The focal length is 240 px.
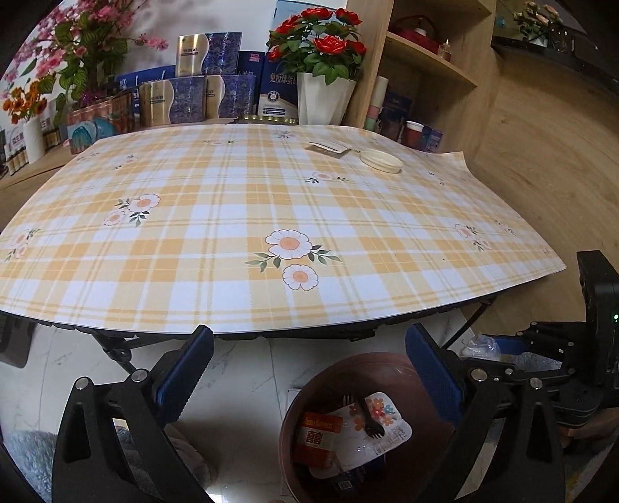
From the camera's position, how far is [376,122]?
0.655 meters

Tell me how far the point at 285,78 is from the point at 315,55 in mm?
284

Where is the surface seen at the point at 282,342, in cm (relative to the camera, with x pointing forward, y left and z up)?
(65.1, 7.2, -24.4)

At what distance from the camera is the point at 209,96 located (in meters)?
0.623

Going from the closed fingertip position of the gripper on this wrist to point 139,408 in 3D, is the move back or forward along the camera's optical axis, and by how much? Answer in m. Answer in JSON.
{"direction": "back", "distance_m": 0.085}

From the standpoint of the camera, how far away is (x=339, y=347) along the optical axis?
0.671 meters

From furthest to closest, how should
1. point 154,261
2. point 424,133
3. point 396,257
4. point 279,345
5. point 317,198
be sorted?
point 424,133 → point 279,345 → point 317,198 → point 396,257 → point 154,261

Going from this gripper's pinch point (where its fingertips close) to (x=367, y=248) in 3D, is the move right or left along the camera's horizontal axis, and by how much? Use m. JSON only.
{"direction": "right", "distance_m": 0.056}

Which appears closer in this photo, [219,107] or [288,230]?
[288,230]

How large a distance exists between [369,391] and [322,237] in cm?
29.5

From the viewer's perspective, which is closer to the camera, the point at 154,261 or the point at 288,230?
the point at 154,261

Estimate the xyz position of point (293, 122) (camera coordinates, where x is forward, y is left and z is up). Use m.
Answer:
(0.722, 0.049, 0.459)

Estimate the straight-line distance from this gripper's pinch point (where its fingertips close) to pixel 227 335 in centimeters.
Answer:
5.0

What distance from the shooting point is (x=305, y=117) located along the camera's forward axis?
616 millimetres

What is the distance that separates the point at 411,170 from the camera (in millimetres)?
463

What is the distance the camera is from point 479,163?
0.710 metres

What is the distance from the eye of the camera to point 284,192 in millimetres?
273

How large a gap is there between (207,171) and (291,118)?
1.984 feet

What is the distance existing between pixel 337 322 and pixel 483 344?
0.557 ft

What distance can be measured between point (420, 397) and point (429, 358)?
317mm

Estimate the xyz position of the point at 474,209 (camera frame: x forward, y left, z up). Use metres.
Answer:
(0.388, -0.337, 0.096)

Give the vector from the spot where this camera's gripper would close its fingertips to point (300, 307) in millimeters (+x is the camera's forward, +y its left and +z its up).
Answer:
(27, 5, 1)

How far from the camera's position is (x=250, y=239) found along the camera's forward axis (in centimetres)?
20.0

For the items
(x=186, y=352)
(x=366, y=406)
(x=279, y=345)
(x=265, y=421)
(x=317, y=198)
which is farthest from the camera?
(x=279, y=345)

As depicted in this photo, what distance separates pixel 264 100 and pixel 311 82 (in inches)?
10.88

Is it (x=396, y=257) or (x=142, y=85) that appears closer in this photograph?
(x=396, y=257)

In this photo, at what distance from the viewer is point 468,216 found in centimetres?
34.7
